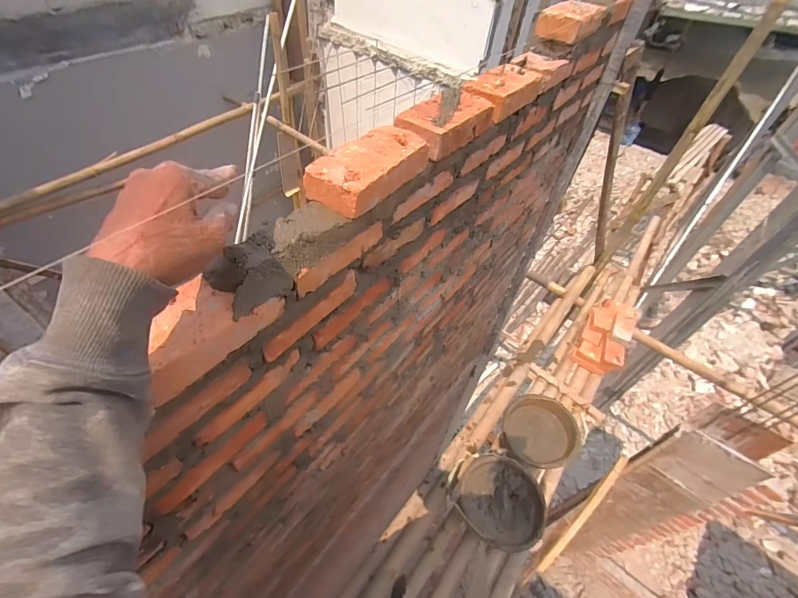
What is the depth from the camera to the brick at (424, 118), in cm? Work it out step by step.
Edge pixels: (394, 125), (493, 106)
True span across the line of sight ≈ 15.1 cm
Span in the image = √((493 − 394)² + (125 − 106)²) = 101 px
Focal length ≈ 390 px
Depth = focal length × true span / span in the image = 390 × 15.1 / 101 = 58.3 cm
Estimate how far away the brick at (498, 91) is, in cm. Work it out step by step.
Edge pixels: (463, 89), (541, 76)
True span across the line of sight ≈ 13.4 cm
Span in the image = √((541 − 463)² + (89 − 76)²) = 79 px
Depth = focal length × true span / span in the image = 390 × 13.4 / 79 = 66.2 cm
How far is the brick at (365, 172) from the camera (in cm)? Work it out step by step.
Edge pixels: (317, 202), (417, 135)
True span across the line of sight ≈ 15.0 cm
Span in the image = √((417 − 317)² + (202 − 135)²) = 120 px
Depth = focal length × true span / span in the image = 390 × 15.0 / 120 = 48.8 cm
